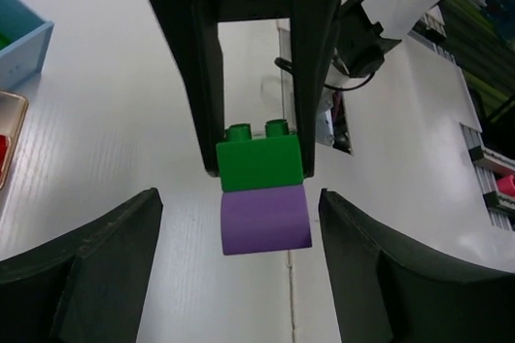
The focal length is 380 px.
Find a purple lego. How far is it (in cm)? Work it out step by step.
Location: (265, 220)
Opposite edges: (222, 224), (307, 215)
Size in the image = √((307 − 222)² + (224 − 215)²) = 85 px
Actual size ≈ 3.1 cm
Depth = focal length × actual size / size in the image = 380 × 3.1 / 85 = 13.9 cm
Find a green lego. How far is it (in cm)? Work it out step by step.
Location: (258, 162)
Opposite edges: (217, 160), (299, 150)
Size in the image = √((299 − 217)² + (160 − 150)²) = 83 px
Actual size ≈ 3.1 cm
Depth = focal length × actual size / size in the image = 380 × 3.1 / 83 = 14.2 cm
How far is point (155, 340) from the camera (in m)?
0.333
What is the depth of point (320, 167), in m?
0.540
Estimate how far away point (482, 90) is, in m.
3.192
